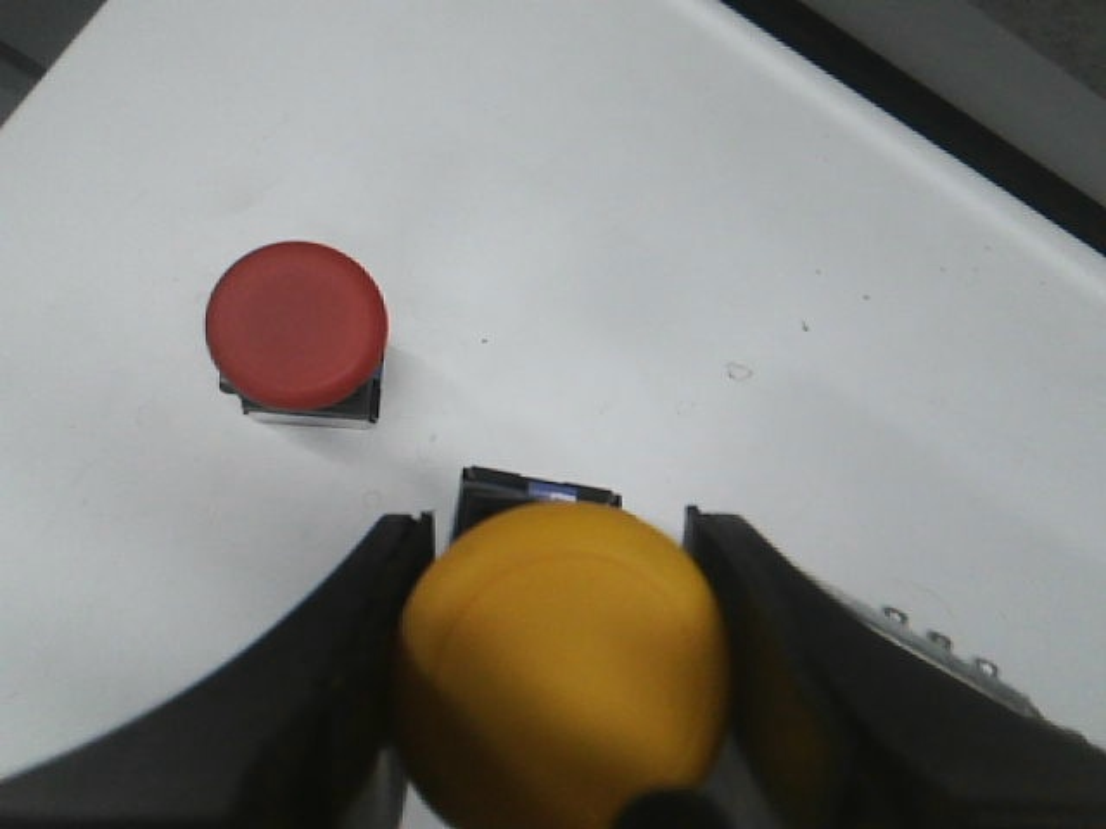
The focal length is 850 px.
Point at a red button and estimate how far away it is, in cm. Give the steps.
Location: (298, 315)
Edge pixels: (206, 326), (386, 326)
Apparent size = 386 - 206 = 180 px
Physical size ≈ 3.7 cm
Distance = focal length · physical size / apparent size = 850 · 3.7 / 180 = 17.5 cm
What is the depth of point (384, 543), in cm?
10.9
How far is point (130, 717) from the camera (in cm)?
23.1
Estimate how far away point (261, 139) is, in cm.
26.5
